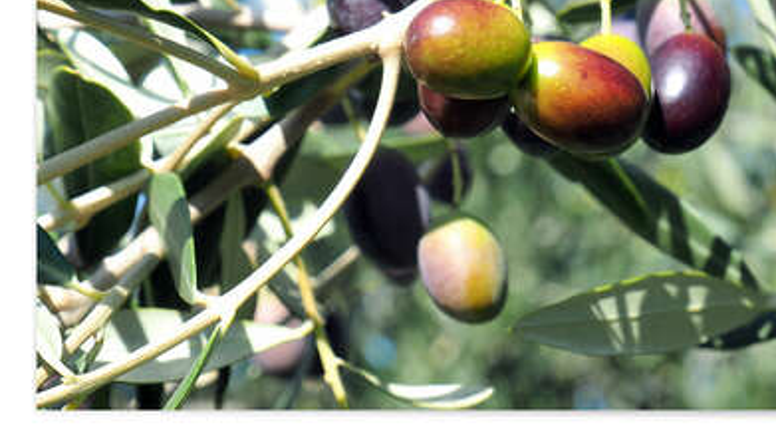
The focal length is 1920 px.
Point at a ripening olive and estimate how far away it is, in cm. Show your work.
Pixel: (580, 100)
Edge pixels: (524, 76), (640, 128)
Span in pixels = √((640 − 524)² + (128 − 76)²) = 127 px
Physical span ≈ 1.8 cm
Distance from the camera = focal length × physical span ÷ span in pixels = 1920 × 1.8 ÷ 127 = 27.2 cm
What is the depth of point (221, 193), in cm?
35.8
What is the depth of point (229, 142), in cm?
35.7
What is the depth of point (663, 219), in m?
0.390
